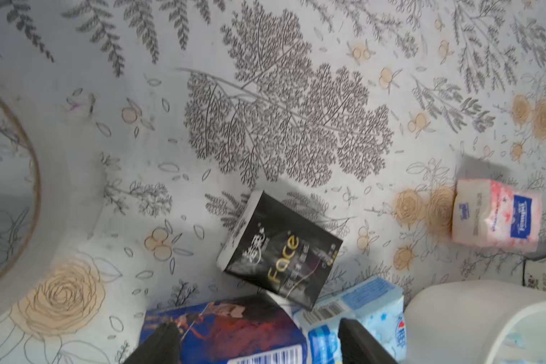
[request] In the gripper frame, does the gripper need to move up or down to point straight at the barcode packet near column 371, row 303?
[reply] down
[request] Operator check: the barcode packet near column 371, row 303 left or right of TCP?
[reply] right
